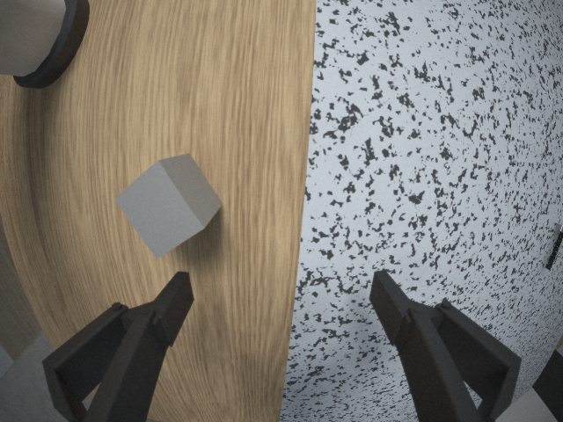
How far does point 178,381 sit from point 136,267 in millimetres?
144

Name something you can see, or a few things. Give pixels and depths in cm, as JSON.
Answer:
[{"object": "bolt", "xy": [557, 245], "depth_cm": 16.0}, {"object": "block", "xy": [169, 203], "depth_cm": 10.5}]

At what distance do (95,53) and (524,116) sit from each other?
351 millimetres

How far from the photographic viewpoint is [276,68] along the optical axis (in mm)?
127

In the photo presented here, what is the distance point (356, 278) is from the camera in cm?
16.9

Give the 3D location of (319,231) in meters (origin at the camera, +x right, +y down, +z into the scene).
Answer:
(0.025, 0.013, 0.158)

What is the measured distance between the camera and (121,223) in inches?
6.00

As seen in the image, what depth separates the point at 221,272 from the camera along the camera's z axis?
164 millimetres

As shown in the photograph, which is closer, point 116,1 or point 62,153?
point 116,1

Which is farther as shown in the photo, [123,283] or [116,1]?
[123,283]

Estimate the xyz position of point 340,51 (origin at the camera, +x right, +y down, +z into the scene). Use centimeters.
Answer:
(3.6, -9.6, 12.5)

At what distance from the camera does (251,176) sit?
0.478 feet

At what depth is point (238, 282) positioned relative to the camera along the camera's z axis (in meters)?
0.17

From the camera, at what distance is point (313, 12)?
0.382 ft

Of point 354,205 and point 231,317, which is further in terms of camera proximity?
point 231,317

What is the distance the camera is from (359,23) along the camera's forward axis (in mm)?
119

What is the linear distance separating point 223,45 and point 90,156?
11.9 cm

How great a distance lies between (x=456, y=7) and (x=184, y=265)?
286mm
